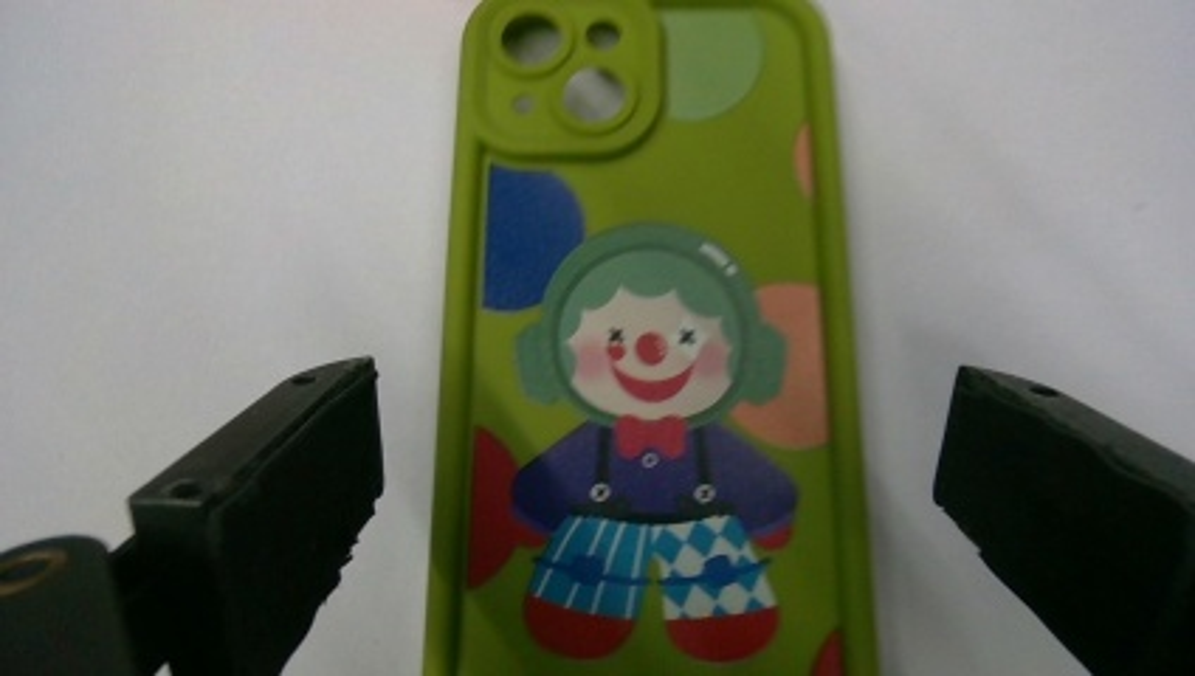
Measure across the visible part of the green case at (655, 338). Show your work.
Real span ≈ 7.5 cm
Edge pixels: (443, 338), (849, 338)
Apparent span = 849 - 443 = 406 px
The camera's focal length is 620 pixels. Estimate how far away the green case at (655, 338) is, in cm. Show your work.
Distance from the camera = focal length · real span / apparent span = 620 · 7.5 / 406 = 11.5 cm
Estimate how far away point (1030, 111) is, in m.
0.13
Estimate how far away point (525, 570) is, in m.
0.11
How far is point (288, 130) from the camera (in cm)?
13.7
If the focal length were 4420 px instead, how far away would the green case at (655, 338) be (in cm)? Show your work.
Distance from the camera = focal length · real span / apparent span = 4420 · 7.5 / 406 = 81.7 cm
